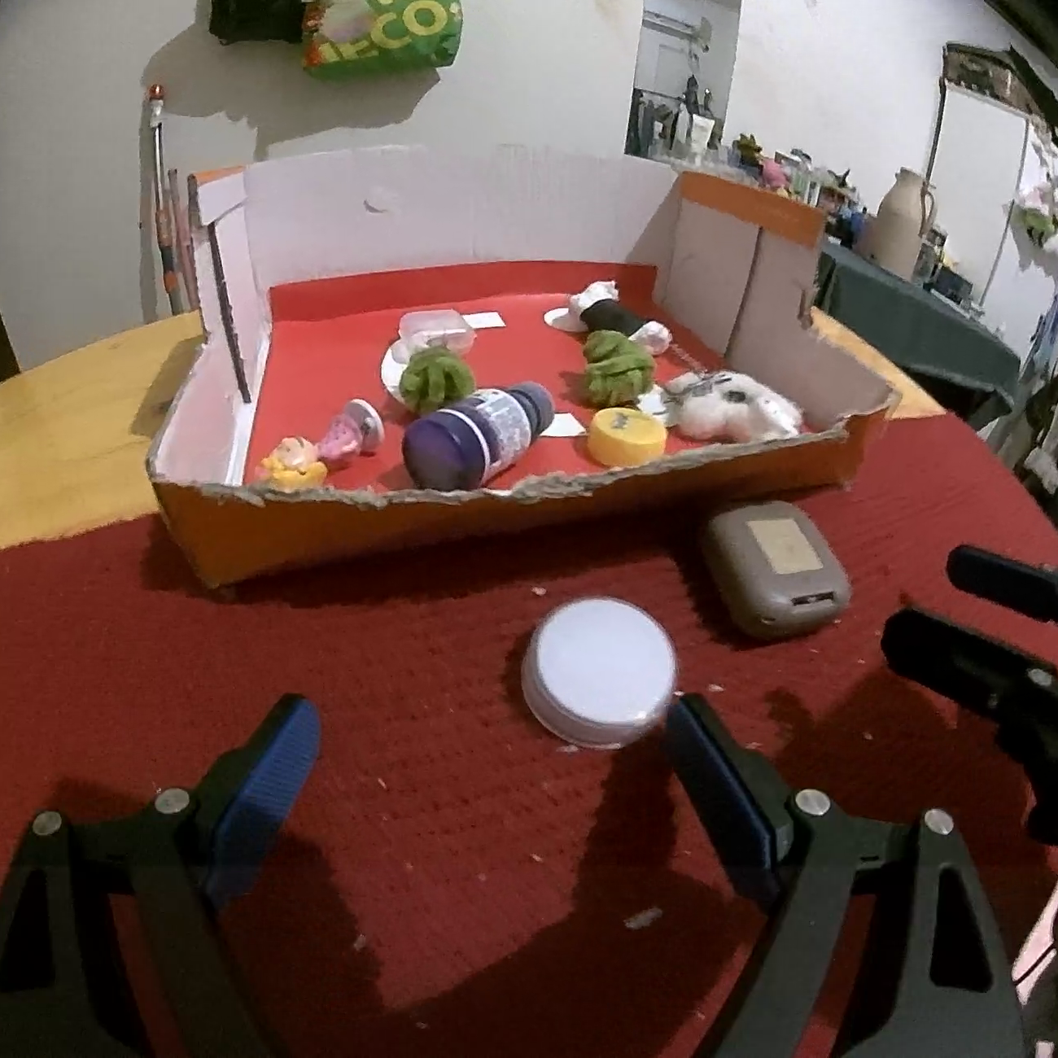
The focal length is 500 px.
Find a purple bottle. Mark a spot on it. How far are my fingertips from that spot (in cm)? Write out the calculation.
Where the fingertips would meet: at (490, 692), depth ≈ 13.1 cm
Purple bottle: at (481, 435), depth ≈ 15.0 cm
Forward = object depth - fingertip depth = 15.0 - 13.1 = 1.9 cm
Right of the fingertips ≈ -0.3 cm
Down from the fingertips ≈ -7.4 cm
Total distance = sqrt(forward^2 + right^2 + down^2) = sqrt(1.9^2 + (-0.3)^2 + (-7.4)^2) = 7.6 cm
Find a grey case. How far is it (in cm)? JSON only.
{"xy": [774, 565], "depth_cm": 14.6}
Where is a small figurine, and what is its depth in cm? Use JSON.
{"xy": [298, 464], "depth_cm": 15.3}
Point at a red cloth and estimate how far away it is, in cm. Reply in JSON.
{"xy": [245, 651], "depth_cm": 13.4}
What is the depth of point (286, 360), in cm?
24.2
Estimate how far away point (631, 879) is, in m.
0.100
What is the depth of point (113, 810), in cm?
9.7
